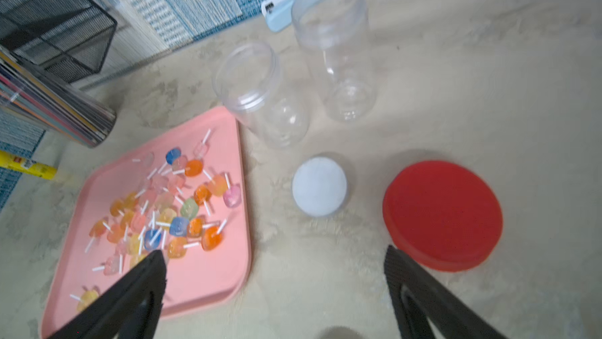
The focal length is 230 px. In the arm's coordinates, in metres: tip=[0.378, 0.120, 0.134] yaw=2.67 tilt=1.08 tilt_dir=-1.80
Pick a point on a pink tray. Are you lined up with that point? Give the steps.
Pink tray: at (202, 286)
Going straight down, the gripper lands at: (337, 279)
Offset right in the picture: about -0.136 m
Offset up in the picture: about -0.006 m
Picture right, in the arm's axes = (cos(yaw), sin(yaw)) = (cos(2.67), sin(2.67)) = (-0.891, 0.454)
Picture up, in the arm's axes = (-sin(yaw), cos(yaw)) = (-0.454, -0.891)
Move = offset right * picture right + offset up * picture up = -0.136 * (-0.891, 0.454) + (-0.006) * (-0.454, -0.891) = (0.124, -0.056) m
New position = tip + move = (0.378, 0.120) + (0.124, -0.056) = (0.502, 0.064) m
Length of the move = sqrt(0.124^2 + (-0.056)^2) = 0.136 m
Lined up (within 0.02 m)? 0.136 >= 0.02, so no
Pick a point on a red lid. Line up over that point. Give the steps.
Red lid: at (442, 213)
Going straight down, the gripper lands at: (337, 279)
Offset right in the picture: about 0.082 m
Offset up in the picture: about 0.034 m
Picture right, in the arm's axes = (cos(yaw), sin(yaw)) = (cos(2.67), sin(2.67)) = (-0.891, 0.454)
Picture up, in the arm's axes = (-sin(yaw), cos(yaw)) = (-0.454, -0.891)
Move = offset right * picture right + offset up * picture up = 0.082 * (-0.891, 0.454) + 0.034 * (-0.454, -0.891) = (-0.088, 0.007) m
New position = tip + move = (0.378, 0.120) + (-0.088, 0.007) = (0.290, 0.127) m
Length of the move = sqrt((-0.088)^2 + 0.007^2) = 0.088 m
Lined up already (within 0.02 m)? 0.088 >= 0.02, so no
